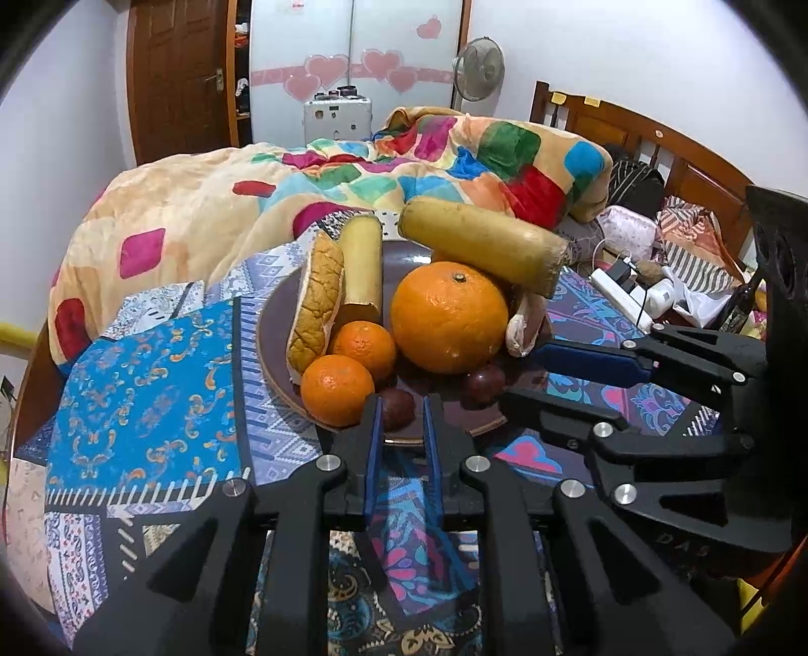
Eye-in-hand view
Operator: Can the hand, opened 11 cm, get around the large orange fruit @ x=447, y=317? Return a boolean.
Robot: True
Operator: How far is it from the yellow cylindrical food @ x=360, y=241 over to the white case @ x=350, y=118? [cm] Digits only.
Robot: 150.4
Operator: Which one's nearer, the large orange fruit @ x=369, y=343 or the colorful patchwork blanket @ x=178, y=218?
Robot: large orange fruit
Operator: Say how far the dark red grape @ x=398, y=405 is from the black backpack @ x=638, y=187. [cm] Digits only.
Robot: 111.3
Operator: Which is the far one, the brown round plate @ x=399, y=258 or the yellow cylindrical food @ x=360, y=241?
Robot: brown round plate
